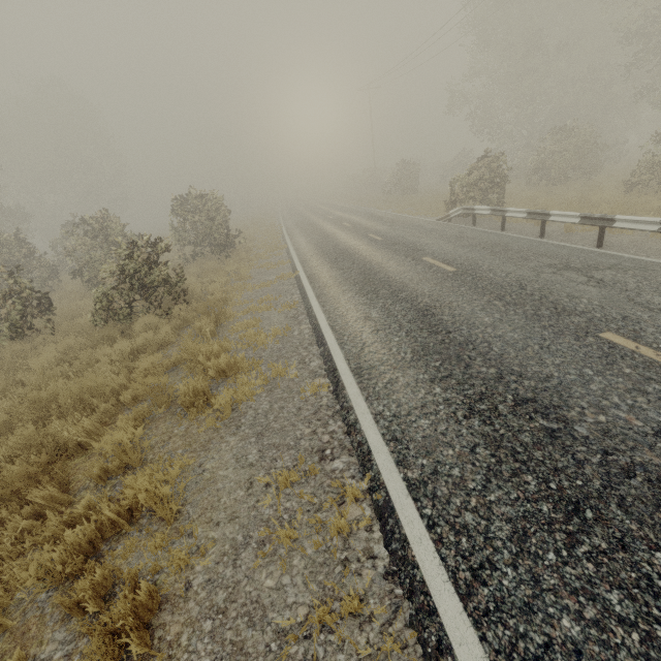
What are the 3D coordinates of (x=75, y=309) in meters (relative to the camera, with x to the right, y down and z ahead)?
(-8.74, -0.73, 11.34)

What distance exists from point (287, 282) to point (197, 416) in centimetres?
680

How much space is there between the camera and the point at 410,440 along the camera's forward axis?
3.64m

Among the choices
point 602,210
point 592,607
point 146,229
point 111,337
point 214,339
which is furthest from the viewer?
point 146,229

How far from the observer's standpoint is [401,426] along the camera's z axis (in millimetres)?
3863

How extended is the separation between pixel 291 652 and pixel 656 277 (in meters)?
8.18

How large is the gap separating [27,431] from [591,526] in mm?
6632

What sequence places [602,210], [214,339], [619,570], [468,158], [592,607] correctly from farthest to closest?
1. [468,158]
2. [602,210]
3. [214,339]
4. [619,570]
5. [592,607]

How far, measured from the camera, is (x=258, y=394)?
5316 millimetres

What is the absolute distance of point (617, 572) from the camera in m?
2.21

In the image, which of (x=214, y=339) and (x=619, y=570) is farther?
(x=214, y=339)

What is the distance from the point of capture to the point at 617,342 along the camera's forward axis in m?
4.45

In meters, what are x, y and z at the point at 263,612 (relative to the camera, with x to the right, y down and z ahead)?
(-0.51, 2.18, 2.55)

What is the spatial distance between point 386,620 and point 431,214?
2000 centimetres

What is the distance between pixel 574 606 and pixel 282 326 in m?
6.47

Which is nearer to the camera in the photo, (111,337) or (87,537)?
(87,537)

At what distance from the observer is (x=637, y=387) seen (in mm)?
3639

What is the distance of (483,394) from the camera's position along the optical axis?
13.3 ft

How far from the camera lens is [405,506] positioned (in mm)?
2971

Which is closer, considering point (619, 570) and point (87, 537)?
point (619, 570)

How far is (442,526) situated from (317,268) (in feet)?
31.6

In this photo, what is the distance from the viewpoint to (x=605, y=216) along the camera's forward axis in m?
8.30

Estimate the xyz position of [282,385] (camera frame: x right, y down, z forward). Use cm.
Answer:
(-79, 91, 542)
